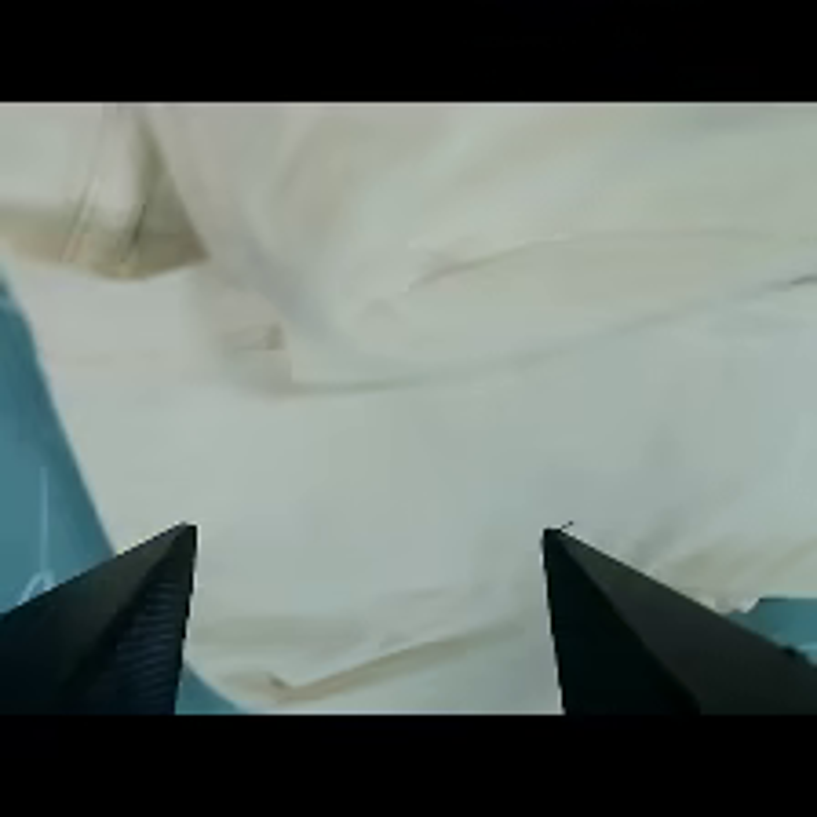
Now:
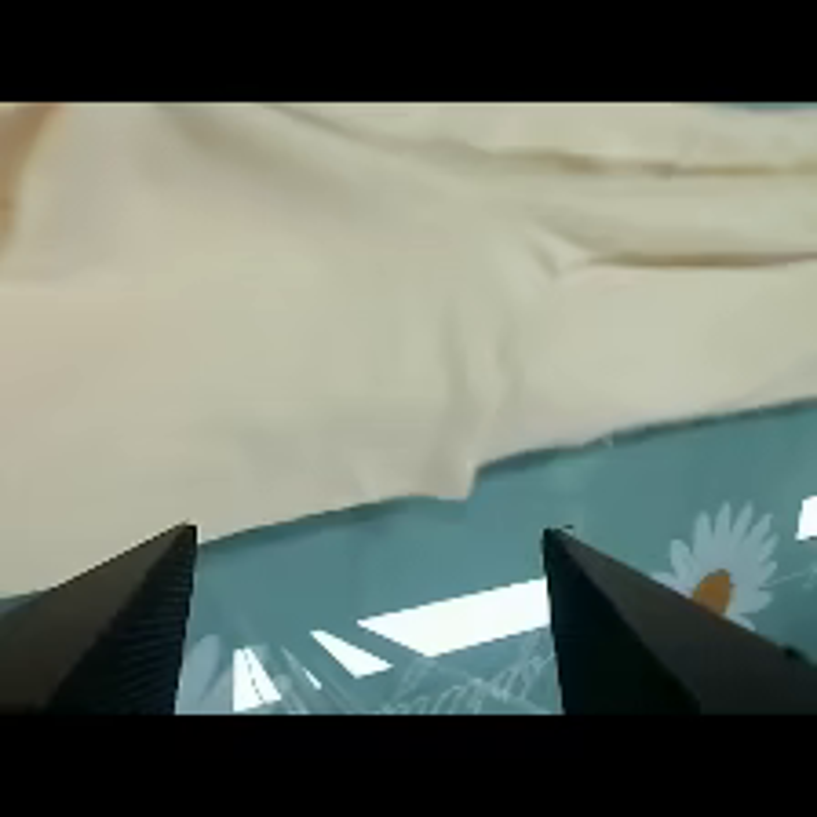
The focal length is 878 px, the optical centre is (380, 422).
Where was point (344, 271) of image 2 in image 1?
out of view
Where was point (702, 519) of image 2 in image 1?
out of view
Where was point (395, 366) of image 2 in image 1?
out of view
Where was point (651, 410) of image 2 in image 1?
out of view
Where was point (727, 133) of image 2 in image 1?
out of view
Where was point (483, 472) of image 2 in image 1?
out of view
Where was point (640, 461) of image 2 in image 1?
out of view
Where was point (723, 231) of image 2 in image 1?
out of view
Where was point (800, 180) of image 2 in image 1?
out of view
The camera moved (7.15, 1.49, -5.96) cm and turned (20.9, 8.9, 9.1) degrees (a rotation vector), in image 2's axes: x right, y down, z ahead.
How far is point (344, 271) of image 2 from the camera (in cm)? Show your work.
Match in image 1: out of view, so can't triangulate
Depth ≈ 30.8 cm
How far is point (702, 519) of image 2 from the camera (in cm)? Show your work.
Match in image 1: out of view, so can't triangulate
Depth ≈ 46.4 cm
